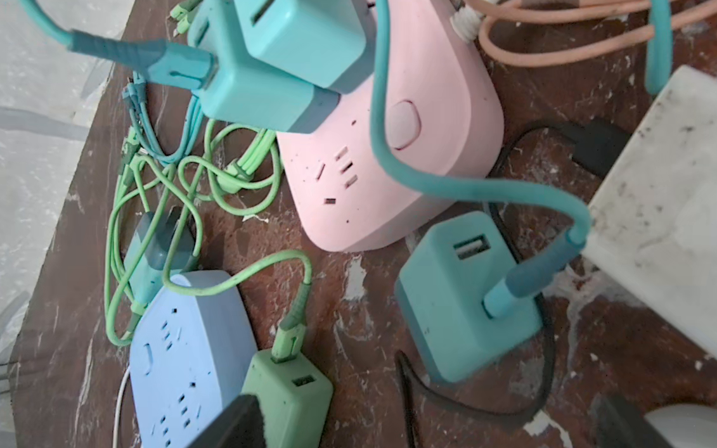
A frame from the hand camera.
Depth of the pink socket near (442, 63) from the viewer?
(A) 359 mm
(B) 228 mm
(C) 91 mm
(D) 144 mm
D

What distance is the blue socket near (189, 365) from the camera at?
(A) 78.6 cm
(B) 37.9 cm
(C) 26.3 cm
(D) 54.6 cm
C

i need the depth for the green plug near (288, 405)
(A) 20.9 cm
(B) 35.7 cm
A

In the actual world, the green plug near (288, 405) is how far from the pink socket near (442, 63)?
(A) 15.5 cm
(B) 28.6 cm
A

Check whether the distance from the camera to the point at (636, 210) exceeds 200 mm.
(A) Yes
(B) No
B

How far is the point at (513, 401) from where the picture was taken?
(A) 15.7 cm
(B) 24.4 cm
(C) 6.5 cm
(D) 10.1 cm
A

